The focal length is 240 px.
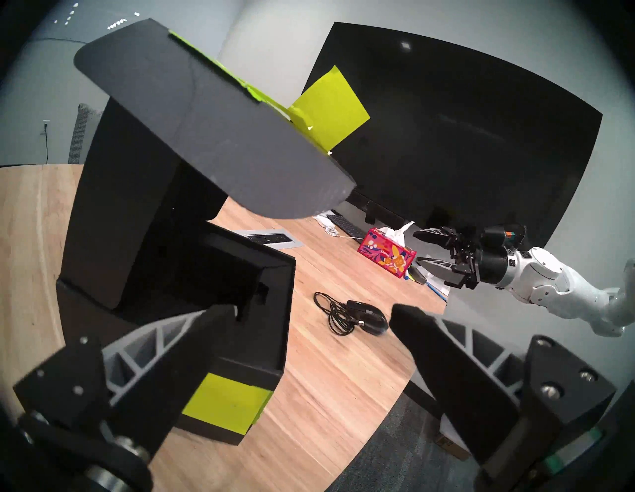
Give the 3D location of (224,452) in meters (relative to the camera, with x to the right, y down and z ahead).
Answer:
(-0.104, 0.237, 0.235)

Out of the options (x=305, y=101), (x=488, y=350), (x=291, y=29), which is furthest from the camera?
(x=291, y=29)

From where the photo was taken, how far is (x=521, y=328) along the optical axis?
110.9 cm

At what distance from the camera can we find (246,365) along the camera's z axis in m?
0.19

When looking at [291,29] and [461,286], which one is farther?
[291,29]

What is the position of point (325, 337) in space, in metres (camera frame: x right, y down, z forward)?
(0.022, 0.194, 0.496)

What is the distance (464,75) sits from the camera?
1037 mm

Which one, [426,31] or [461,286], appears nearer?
[461,286]

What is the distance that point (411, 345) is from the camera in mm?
93

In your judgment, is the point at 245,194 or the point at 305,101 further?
the point at 305,101

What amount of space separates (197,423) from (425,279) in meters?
1.08

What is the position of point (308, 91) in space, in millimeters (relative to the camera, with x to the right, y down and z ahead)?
(-7, -165, 247)

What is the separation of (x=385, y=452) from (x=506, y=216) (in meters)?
1.29

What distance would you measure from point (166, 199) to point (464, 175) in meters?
1.30

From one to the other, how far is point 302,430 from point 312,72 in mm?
1844

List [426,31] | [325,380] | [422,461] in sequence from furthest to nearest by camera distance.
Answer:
[426,31], [422,461], [325,380]

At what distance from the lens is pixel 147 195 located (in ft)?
0.44

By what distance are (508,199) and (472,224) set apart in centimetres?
19.7

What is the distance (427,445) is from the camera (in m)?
1.17

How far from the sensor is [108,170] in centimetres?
12.8

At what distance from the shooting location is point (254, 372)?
0.19 meters

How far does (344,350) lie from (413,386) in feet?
4.34

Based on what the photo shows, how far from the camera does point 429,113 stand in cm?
116.3
